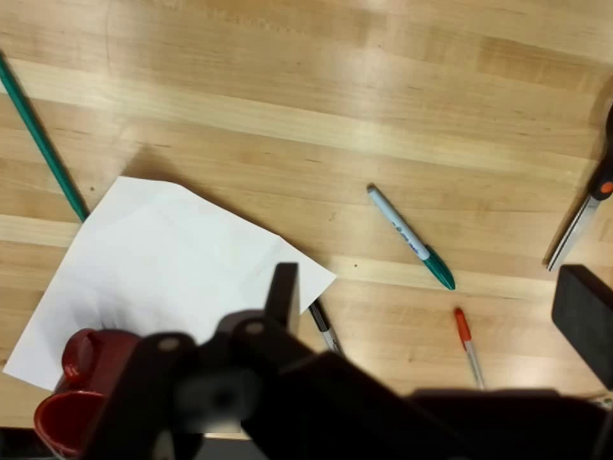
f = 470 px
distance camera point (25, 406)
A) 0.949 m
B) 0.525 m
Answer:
B)
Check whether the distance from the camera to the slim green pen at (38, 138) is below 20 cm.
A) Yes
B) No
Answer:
B)
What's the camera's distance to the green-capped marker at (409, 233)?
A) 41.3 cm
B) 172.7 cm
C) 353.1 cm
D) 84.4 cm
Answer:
A)
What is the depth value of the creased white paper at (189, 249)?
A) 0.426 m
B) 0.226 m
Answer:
A)
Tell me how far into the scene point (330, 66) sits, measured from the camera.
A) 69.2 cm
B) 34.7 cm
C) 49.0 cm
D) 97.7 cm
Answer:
B)
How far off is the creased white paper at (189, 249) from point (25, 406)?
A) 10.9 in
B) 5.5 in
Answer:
A)
